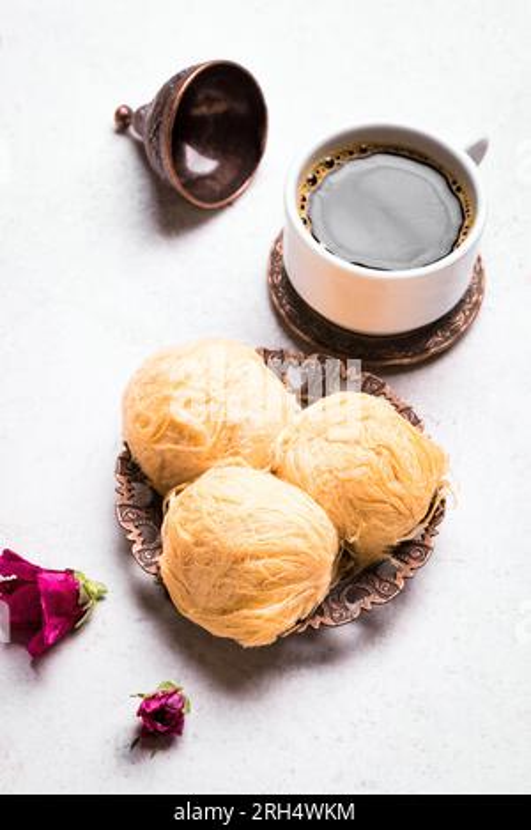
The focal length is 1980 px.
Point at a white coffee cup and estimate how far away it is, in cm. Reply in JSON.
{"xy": [374, 285], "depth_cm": 64.7}
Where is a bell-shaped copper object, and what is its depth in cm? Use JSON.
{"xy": [204, 131], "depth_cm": 71.6}
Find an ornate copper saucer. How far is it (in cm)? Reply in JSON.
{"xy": [342, 593], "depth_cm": 62.8}
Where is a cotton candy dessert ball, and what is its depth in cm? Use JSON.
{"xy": [246, 554], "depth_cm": 60.3}
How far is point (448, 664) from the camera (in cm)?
64.2
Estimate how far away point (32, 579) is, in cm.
63.9
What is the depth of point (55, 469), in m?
0.676
